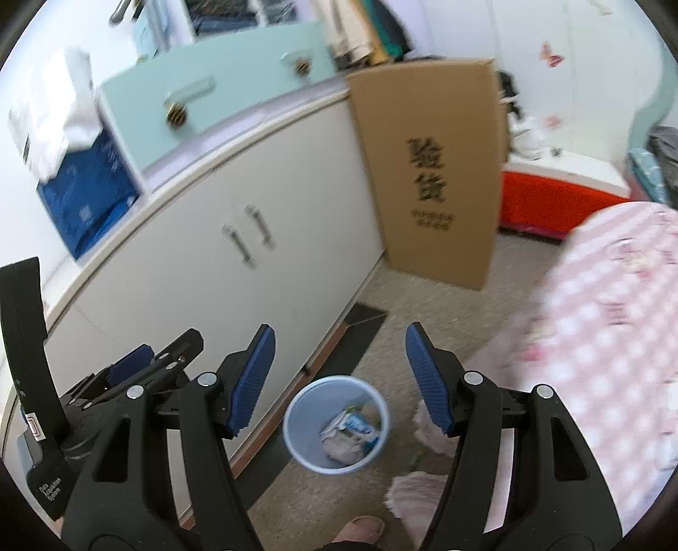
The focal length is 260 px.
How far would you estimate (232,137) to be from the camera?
0.56m

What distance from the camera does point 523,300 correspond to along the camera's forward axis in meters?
0.83

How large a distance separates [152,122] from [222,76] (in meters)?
0.21

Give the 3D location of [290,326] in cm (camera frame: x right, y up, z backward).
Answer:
(-15.0, -19.2, -74.2)

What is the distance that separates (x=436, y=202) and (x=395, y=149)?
0.22 meters

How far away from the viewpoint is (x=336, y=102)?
2.251ft

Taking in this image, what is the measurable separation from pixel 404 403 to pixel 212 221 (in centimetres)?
73.7

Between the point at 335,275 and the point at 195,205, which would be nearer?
the point at 195,205

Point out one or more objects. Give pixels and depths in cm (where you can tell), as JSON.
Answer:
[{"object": "pink checked bed cover", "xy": [605, 322]}, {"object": "blue snack packet", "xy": [357, 426], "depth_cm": 62.3}]

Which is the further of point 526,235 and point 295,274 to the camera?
point 526,235

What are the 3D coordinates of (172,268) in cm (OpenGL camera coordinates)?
(-32.1, -1.5, -42.3)

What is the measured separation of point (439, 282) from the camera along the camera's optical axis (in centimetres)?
103.5

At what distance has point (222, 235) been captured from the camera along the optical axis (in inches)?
19.95

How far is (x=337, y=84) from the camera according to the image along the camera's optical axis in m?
0.79

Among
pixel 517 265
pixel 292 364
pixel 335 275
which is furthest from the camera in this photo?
pixel 517 265

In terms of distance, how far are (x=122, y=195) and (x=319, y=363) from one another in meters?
0.82

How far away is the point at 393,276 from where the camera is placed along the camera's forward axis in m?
1.12

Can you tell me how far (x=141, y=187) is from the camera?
1.391 ft
